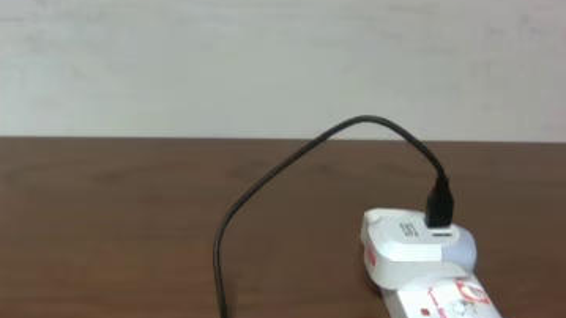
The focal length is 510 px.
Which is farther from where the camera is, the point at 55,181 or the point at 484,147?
the point at 484,147

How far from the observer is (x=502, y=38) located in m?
0.581

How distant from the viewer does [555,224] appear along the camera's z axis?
18.70 inches

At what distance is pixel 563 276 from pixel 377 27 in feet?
0.999

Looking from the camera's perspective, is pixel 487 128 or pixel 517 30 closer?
pixel 517 30

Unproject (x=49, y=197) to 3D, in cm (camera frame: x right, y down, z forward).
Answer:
(-22.1, 3.6, 46.3)

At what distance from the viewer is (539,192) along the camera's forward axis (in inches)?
20.71

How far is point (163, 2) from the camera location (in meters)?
0.547

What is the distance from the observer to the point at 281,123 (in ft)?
1.995

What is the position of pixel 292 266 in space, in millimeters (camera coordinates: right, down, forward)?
(7, 84, 393)

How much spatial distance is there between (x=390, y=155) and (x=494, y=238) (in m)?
0.169

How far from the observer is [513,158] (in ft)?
1.952

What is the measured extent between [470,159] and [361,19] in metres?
0.193

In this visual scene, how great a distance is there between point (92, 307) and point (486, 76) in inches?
18.92

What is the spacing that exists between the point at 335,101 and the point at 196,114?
0.160 m

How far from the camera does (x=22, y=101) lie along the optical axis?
1.911 ft

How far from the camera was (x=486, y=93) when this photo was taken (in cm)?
60.5

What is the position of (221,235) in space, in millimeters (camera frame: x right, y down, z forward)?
(-51, 63, 416)

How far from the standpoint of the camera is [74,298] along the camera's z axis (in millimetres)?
341

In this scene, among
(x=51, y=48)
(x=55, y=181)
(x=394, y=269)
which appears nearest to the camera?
(x=394, y=269)

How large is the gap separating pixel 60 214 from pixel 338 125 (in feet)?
0.992

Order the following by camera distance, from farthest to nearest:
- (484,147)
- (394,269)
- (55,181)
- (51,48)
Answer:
(484,147)
(51,48)
(55,181)
(394,269)

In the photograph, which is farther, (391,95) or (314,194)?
(391,95)
